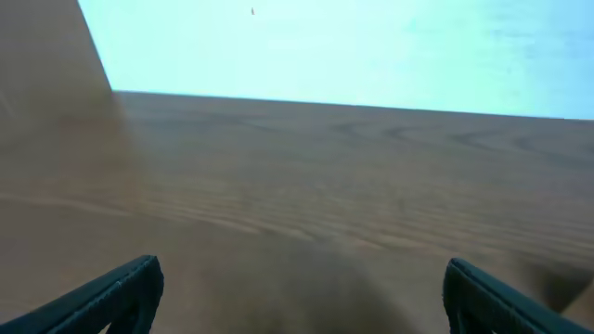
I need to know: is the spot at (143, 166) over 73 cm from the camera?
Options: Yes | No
No

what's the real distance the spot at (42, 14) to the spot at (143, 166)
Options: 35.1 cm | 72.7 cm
35.1 cm

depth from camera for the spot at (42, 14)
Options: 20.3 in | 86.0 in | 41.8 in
20.3 in

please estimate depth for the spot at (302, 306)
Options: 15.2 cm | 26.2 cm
26.2 cm

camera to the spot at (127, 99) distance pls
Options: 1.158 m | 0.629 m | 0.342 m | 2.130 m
0.629 m

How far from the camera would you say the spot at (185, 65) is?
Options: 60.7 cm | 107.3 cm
60.7 cm

